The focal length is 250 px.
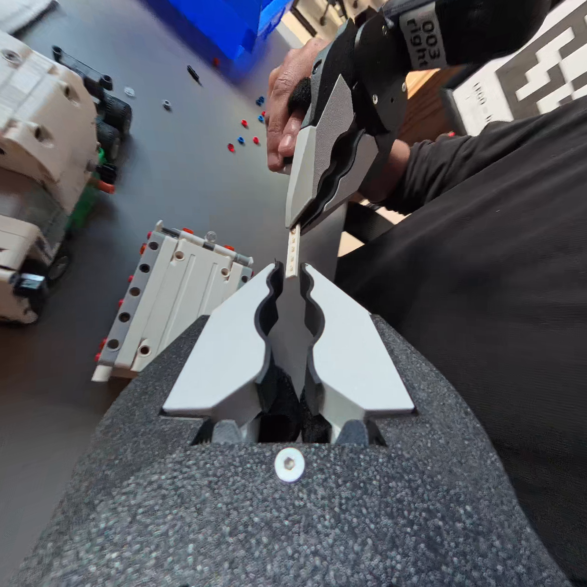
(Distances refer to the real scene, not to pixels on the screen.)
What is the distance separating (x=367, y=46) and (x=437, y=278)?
9.09 inches

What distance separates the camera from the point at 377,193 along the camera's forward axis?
0.441m

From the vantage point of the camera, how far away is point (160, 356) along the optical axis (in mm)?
79

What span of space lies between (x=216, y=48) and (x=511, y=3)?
362 mm

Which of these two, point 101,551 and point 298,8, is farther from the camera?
point 298,8

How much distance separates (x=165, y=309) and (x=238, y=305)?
0.080 meters

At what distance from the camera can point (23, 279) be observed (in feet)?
0.396

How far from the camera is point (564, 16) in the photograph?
15.48 inches

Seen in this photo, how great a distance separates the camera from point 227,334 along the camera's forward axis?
8.7 cm

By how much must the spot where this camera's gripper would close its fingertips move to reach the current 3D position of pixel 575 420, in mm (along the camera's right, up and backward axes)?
(209, -109, -30)

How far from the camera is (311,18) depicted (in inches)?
90.48

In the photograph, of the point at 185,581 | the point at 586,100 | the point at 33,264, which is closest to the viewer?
the point at 185,581

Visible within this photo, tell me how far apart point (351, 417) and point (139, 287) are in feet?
0.473

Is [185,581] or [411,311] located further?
[411,311]

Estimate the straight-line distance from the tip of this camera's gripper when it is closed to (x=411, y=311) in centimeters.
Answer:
21.2

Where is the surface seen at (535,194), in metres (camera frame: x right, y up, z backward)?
(0.252, 0.103, -0.256)

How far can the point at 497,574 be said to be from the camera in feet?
0.123

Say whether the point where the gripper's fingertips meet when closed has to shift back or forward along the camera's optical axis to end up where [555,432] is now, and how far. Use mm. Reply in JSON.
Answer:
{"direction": "forward", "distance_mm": 36}

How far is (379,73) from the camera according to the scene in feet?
0.582

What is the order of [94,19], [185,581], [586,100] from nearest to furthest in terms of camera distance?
1. [185,581]
2. [94,19]
3. [586,100]

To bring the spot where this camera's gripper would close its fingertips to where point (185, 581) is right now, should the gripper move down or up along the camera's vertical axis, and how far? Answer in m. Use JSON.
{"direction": "down", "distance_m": 0.058}

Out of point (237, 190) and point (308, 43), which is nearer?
point (308, 43)

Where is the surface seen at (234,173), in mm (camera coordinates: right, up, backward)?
(-71, 143, -295)

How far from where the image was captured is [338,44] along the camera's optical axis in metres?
0.155

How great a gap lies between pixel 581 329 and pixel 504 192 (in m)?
0.165

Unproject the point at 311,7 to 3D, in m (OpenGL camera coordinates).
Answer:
(0.177, 2.735, -2.358)

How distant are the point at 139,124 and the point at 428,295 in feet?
1.190
